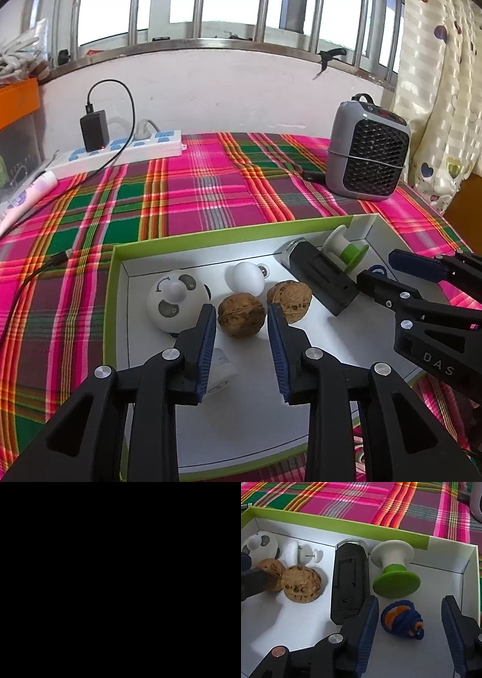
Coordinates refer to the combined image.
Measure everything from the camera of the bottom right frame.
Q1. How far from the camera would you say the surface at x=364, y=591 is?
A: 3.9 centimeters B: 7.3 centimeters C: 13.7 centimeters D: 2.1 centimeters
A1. C

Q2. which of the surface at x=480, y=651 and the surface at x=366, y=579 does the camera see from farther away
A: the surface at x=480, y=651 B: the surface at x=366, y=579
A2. B

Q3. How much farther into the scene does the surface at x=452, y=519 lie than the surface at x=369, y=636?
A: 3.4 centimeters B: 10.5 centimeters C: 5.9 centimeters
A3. B

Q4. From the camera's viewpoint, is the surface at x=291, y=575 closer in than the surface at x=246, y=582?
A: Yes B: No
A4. B

